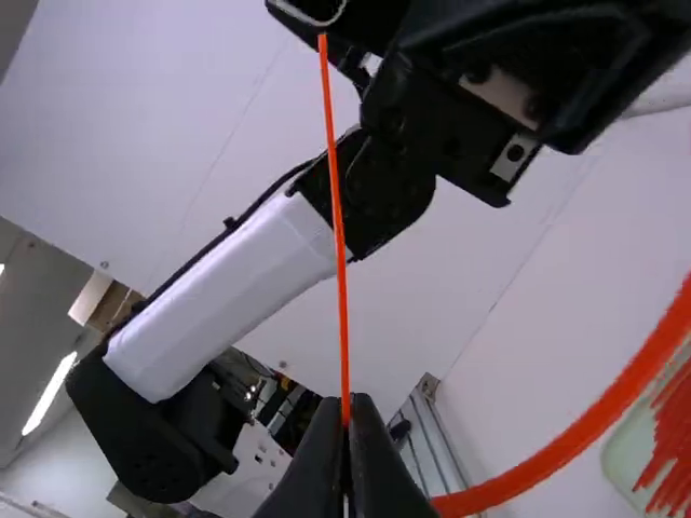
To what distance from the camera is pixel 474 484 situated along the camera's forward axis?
0.617 meters

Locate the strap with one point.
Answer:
(336, 216)

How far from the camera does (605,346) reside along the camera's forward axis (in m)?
0.541

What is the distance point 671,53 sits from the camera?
0.073 m

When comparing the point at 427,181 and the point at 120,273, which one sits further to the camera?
the point at 120,273

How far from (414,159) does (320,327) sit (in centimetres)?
70.6

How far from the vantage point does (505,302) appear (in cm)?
81.0

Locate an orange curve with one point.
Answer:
(637,394)

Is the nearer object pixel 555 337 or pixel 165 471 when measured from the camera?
pixel 165 471

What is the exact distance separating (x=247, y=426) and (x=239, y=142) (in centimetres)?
55.4

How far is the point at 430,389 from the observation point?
0.854 m

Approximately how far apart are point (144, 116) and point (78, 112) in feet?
0.370

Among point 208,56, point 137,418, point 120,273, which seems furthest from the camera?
point 120,273

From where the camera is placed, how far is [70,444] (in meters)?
3.675

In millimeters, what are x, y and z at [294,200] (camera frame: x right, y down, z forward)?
(-28, -34, 229)

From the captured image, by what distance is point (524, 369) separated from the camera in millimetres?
659

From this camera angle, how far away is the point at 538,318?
696 mm

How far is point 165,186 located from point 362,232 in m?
0.646

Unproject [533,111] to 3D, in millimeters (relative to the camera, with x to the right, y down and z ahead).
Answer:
(54, -44, 122)
